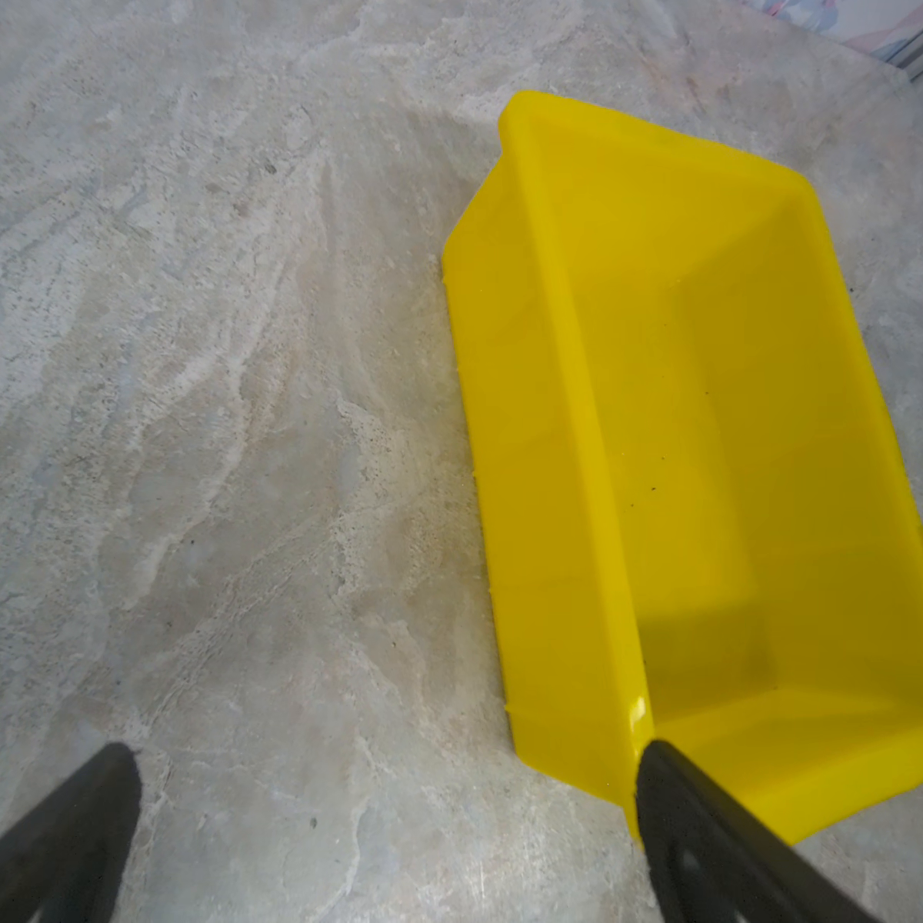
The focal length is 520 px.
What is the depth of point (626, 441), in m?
0.260
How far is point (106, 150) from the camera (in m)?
0.201
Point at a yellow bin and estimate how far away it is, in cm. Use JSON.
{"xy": [720, 610], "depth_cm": 25.3}
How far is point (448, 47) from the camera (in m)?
0.286
